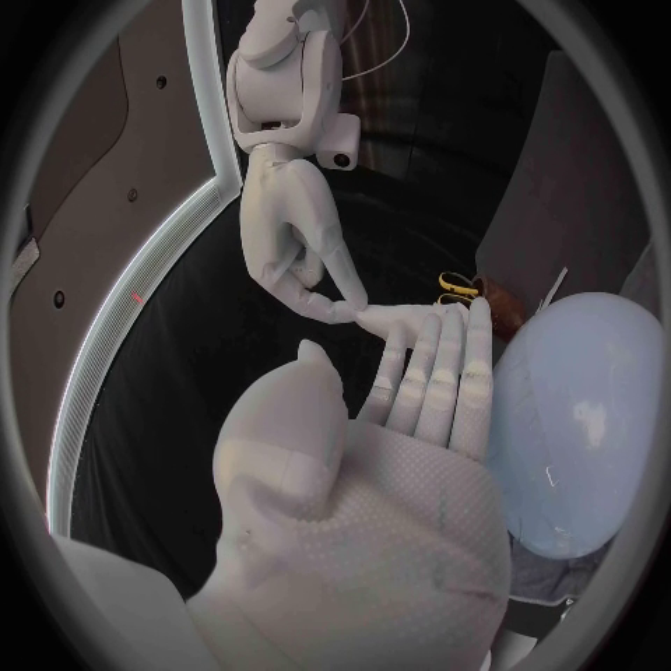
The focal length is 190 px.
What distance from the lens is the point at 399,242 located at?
0.926 metres

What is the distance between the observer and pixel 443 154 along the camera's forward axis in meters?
0.635

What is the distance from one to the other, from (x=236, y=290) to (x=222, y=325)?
6.23 inches

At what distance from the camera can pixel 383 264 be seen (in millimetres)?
863

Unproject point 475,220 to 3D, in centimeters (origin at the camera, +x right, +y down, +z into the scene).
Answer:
(72.4, -49.1, 76.8)

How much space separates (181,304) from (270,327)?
558 millimetres

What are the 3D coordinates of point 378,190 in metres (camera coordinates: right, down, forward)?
(0.227, -0.662, 0.938)

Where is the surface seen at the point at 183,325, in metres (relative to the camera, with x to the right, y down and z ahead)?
(-0.740, -0.046, 0.733)

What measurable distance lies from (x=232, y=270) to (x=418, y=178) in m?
1.022

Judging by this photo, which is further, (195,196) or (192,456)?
(195,196)

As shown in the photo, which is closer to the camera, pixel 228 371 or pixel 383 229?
pixel 228 371

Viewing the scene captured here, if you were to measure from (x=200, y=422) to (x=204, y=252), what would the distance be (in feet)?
2.662

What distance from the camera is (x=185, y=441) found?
534mm

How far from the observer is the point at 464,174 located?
64.5 cm

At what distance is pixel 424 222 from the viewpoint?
95.2 cm

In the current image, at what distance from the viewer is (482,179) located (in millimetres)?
609

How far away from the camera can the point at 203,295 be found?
0.803 meters

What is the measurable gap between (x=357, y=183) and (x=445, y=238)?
56.0cm

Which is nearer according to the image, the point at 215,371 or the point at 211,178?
the point at 215,371

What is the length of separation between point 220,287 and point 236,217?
1.618ft

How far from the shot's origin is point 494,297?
27.3 cm
